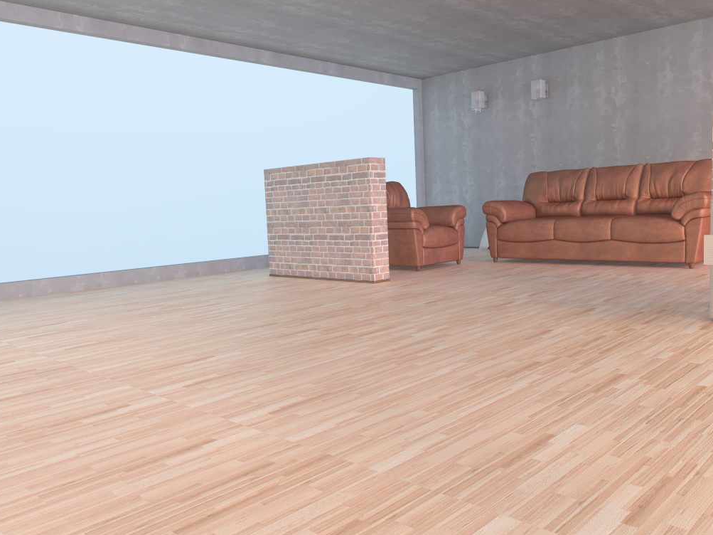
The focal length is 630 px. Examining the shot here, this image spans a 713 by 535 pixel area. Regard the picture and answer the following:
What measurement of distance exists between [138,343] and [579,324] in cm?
227

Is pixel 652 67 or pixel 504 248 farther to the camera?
pixel 652 67

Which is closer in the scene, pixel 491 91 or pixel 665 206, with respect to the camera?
pixel 665 206

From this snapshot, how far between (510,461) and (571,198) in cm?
570

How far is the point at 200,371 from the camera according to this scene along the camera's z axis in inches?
103

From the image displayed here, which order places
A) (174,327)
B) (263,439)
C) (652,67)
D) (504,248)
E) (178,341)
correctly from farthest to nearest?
(652,67), (504,248), (174,327), (178,341), (263,439)

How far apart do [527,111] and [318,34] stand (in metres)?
3.06

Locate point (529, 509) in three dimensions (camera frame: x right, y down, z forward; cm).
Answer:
(36, 51, 133)

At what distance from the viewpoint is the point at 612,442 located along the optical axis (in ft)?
5.49

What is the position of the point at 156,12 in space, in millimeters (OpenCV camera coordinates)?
(-1800, -2297, 5681)

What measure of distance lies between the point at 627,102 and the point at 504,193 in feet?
6.20

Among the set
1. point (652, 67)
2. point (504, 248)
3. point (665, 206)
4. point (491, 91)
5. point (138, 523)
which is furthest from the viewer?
point (491, 91)

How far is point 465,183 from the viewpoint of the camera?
892 cm

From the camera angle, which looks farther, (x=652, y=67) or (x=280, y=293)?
(x=652, y=67)

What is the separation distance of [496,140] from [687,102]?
7.81ft

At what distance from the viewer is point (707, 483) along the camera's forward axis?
1.41m

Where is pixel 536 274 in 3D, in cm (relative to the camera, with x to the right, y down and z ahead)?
(155, 6, 545)

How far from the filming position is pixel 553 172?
7050 mm

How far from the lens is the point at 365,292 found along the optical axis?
15.8ft

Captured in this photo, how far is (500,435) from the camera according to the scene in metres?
1.76

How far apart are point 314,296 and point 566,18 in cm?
409

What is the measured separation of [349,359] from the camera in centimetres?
270

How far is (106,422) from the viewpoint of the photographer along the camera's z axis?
6.60 ft
